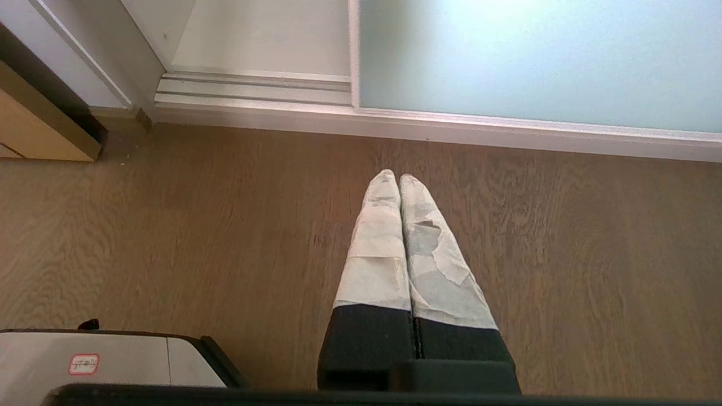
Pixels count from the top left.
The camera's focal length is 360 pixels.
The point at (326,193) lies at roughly 797 millimeters from the camera.
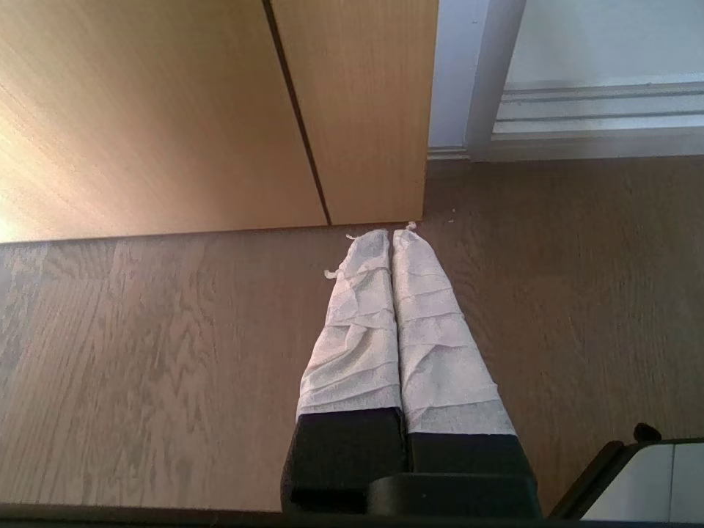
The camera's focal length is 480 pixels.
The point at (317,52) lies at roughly 481 millimeters from the camera.
